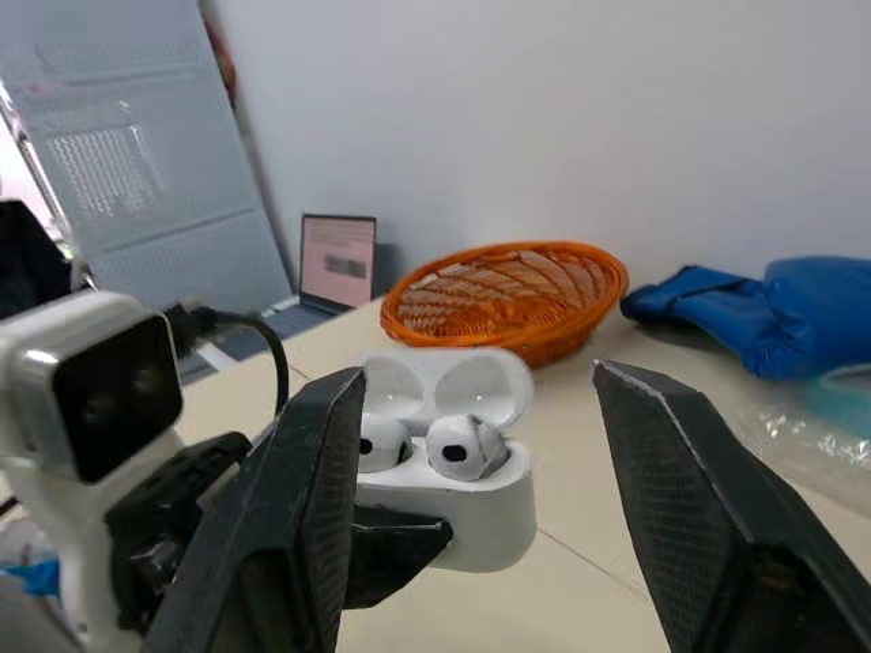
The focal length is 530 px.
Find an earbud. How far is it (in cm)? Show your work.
Pixel: (467, 448)
Opposite edges: (427, 451), (504, 443)
Span in pixels = √((504 − 427)² + (451 − 443)²) = 77 px
Actual span ≈ 1.9 cm
Depth = focal length × actual span / span in pixels = 530 × 1.9 / 77 = 13.1 cm
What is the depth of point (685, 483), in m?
0.07
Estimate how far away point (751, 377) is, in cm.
48.8
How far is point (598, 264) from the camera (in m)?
0.62
